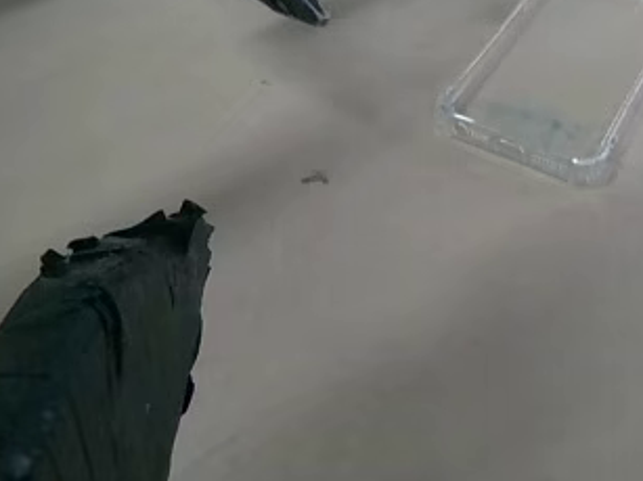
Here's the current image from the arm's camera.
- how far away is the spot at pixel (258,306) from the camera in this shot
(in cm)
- It's 23.3 centimeters away.
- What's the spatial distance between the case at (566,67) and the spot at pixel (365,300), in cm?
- Around 12.1 centimeters, point to point.
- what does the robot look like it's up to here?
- probably reaching for a phone case
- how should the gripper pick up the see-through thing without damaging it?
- grip it gently by one of its raised edges so it doesn't bend or slip.
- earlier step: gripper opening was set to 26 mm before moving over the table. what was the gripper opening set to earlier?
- it was set to 26 mm.
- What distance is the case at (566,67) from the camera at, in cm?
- Looks like 28.6 centimeters.
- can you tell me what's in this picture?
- a clear plastic phone case lies on a plain greyish surface, with a dark, ragged-edged gripper finger reaching in from the lower left and another dark tip at the top.
